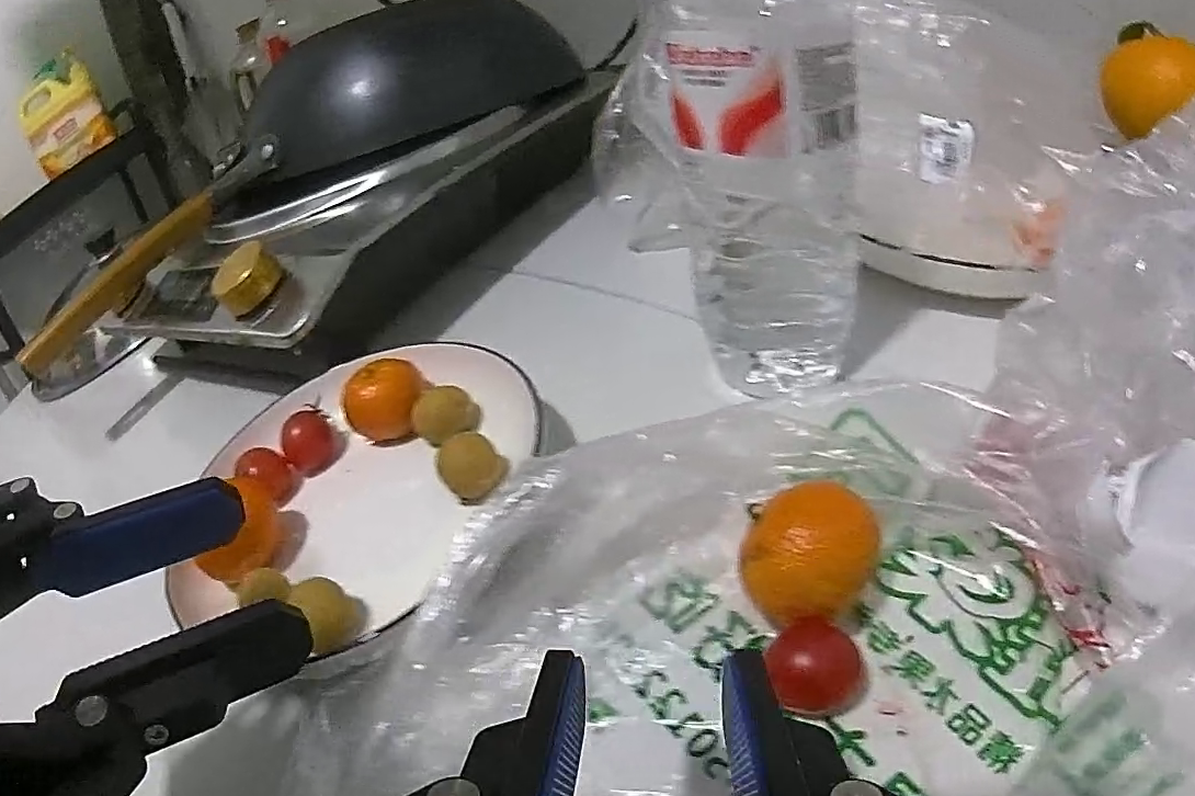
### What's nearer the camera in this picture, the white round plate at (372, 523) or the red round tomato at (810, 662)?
the red round tomato

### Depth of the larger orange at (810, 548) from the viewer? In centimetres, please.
approx. 18.2 cm

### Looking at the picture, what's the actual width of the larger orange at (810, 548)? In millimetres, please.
approx. 37 mm

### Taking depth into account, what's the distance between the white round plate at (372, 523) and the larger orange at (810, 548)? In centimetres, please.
approx. 18.0 cm

